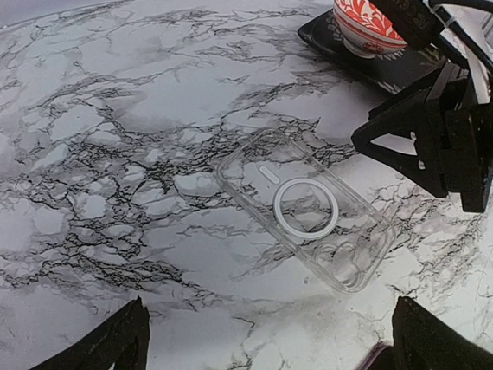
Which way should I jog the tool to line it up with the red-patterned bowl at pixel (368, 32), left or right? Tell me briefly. Right, no doubt.
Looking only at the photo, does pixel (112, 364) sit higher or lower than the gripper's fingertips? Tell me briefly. In the photo, pixel (112, 364) appears lower than the gripper's fingertips.
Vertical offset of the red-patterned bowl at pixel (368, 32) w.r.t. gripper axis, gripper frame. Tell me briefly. About 104 mm up.
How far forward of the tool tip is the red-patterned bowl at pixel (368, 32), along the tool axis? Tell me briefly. 266 mm more.
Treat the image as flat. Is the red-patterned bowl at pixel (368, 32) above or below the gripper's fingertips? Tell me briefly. The red-patterned bowl at pixel (368, 32) appears above the gripper's fingertips in the image.
